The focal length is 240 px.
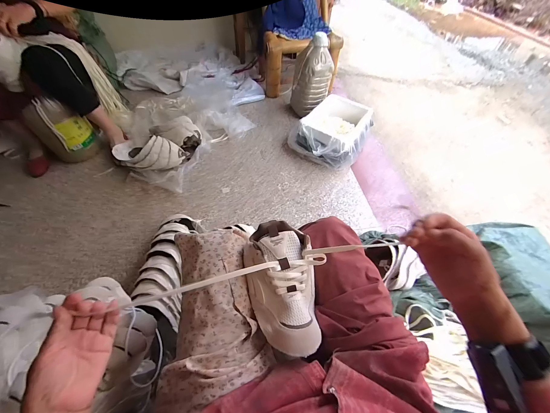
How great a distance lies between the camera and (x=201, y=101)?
4.562 ft

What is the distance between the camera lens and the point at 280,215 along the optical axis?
993 millimetres

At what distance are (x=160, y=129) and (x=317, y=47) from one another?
86.1cm

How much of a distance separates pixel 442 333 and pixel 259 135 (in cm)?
113.0

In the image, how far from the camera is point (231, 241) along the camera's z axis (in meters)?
0.432

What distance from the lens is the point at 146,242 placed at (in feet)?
2.922

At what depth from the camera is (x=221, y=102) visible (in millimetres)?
1423

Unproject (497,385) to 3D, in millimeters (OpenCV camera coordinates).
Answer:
(235, 189, 250)

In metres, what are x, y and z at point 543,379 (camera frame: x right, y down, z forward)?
(0.291, 0.187, 0.256)

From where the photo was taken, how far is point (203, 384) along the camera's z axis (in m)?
0.311

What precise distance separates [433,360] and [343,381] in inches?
18.36

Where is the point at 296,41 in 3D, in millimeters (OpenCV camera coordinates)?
(120, -931, 1340)

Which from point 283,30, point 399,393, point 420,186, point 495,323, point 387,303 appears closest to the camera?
point 495,323

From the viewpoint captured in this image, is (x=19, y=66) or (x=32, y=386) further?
(x=19, y=66)

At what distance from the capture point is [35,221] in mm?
895

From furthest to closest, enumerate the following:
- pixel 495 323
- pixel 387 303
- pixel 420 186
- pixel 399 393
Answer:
pixel 420 186 > pixel 387 303 > pixel 399 393 > pixel 495 323

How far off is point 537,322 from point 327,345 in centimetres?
64.7

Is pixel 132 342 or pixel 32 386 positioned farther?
pixel 132 342

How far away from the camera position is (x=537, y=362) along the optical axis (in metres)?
0.260

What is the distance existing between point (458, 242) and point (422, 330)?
47.9 cm

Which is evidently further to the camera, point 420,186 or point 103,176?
point 420,186

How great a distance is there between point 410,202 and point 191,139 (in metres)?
1.064

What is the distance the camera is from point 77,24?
4.118 feet
